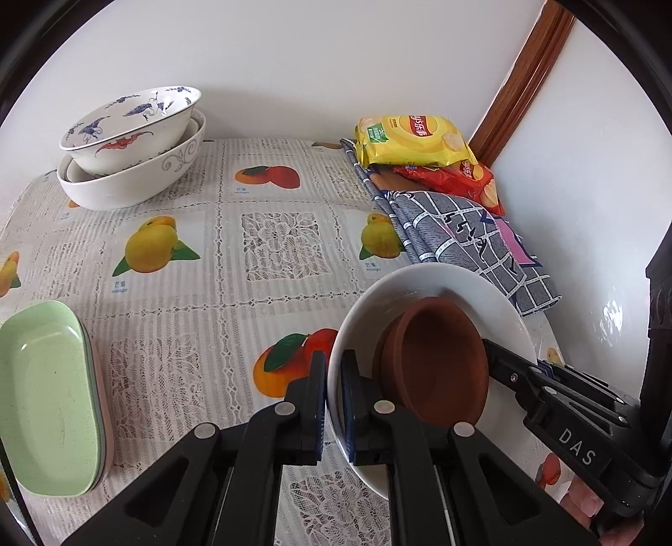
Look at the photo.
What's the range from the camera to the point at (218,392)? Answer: 16.1 cm.
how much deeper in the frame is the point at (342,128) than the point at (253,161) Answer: 8.6 cm.
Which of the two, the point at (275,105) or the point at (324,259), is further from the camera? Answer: The point at (275,105).
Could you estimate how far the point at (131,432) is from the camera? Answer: 12.1 cm.
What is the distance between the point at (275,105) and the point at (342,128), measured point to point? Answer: 13.0 cm.
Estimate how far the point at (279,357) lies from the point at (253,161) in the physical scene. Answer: 26.7 cm.
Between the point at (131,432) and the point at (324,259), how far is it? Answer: 23.0 cm.
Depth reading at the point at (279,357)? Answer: 18.8 cm.
